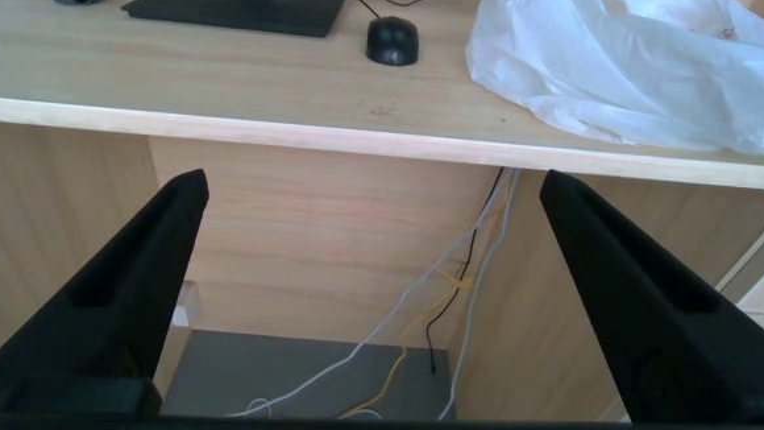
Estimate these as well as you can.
the mouse seen at (391, 32) depth from viewpoint - 39 centimetres
the mouse seen at (391, 32) grasp width - 5 centimetres
direct distance the mouse seen at (391, 32)–the bag seen at (611, 45) - 18 centimetres
